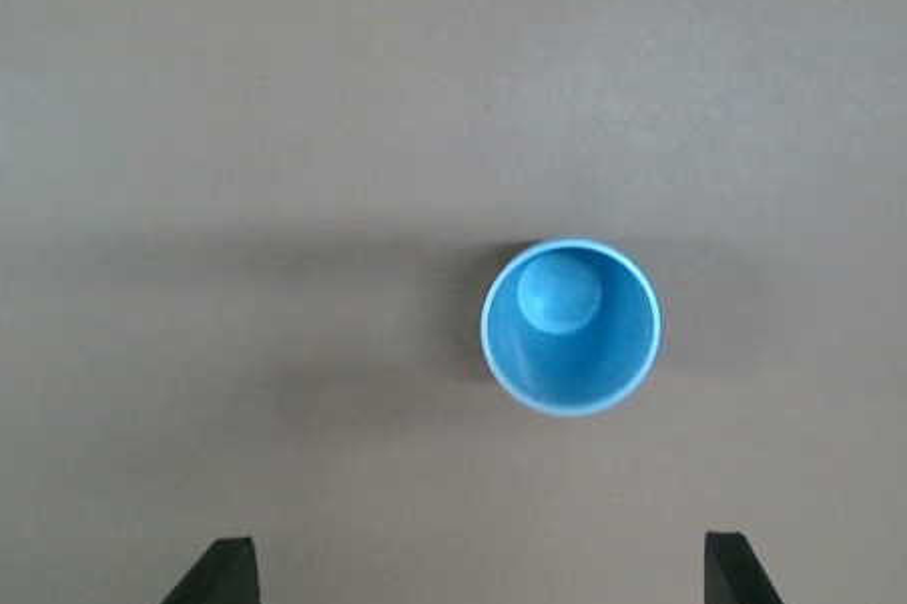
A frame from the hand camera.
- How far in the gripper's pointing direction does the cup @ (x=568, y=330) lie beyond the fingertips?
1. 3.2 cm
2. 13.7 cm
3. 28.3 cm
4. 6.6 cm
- 3.
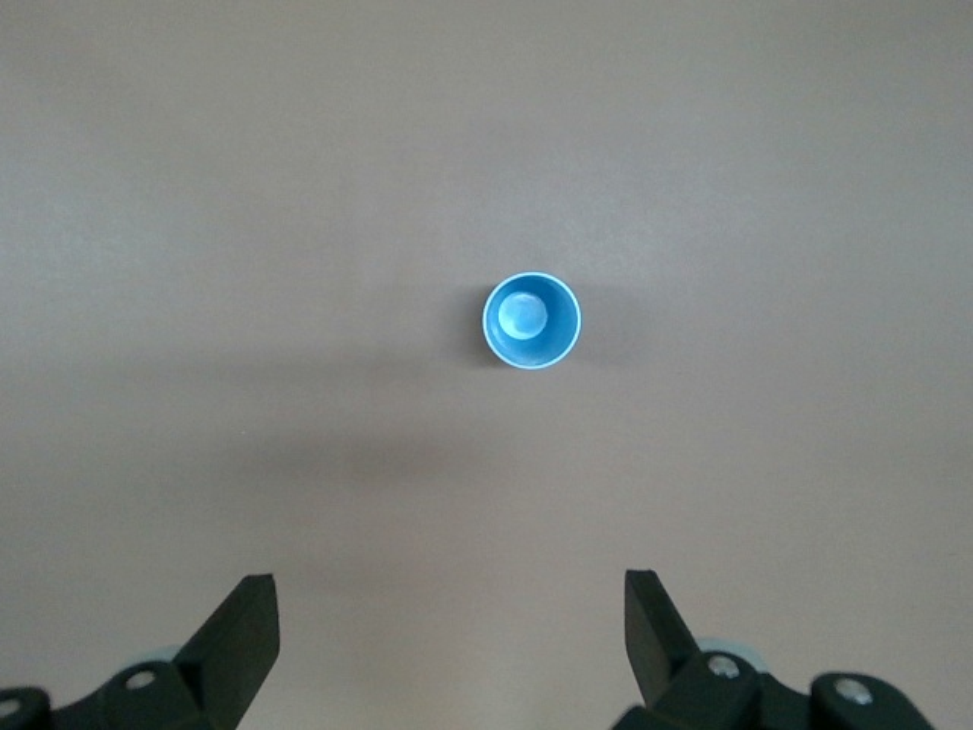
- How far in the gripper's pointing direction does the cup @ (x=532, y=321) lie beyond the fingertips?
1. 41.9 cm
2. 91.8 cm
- 1.
